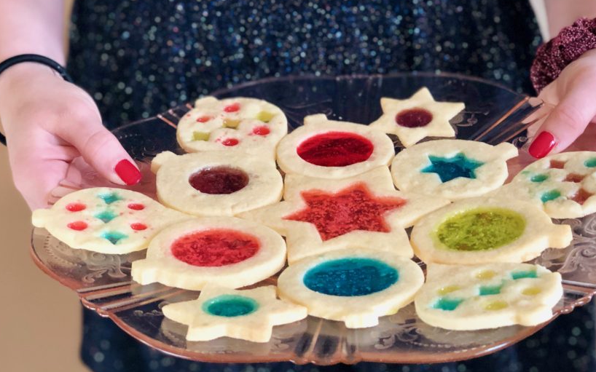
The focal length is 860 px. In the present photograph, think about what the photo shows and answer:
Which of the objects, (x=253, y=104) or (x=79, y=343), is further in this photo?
(x=79, y=343)

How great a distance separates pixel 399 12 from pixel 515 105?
6.7 inches

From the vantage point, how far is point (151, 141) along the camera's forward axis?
0.76m

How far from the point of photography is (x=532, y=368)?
90 cm

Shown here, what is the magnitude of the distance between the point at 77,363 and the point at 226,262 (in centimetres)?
91

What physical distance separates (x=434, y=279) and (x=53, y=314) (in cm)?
101

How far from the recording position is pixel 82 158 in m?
0.73

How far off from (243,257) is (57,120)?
0.23m

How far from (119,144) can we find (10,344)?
2.83 ft

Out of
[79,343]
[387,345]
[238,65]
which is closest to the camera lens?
[387,345]

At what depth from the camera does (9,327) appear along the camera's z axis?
4.65ft

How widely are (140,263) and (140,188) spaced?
0.43 ft

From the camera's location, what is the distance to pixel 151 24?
0.87 meters

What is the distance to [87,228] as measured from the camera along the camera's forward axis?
2.00ft

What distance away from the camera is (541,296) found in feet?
1.68

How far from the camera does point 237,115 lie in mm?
778

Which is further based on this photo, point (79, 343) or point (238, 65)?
point (79, 343)

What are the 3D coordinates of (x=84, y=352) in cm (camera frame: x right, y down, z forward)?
(-23, 18, 93)

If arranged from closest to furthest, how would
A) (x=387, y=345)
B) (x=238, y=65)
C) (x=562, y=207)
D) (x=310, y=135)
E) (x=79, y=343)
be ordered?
1. (x=387, y=345)
2. (x=562, y=207)
3. (x=310, y=135)
4. (x=238, y=65)
5. (x=79, y=343)

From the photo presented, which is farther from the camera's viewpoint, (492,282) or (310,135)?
(310,135)

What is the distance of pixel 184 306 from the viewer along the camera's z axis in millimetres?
530

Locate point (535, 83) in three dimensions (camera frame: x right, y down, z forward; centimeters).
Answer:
(22, -9, 77)

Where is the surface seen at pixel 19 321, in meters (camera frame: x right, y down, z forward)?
(-0.45, 0.22, 1.42)
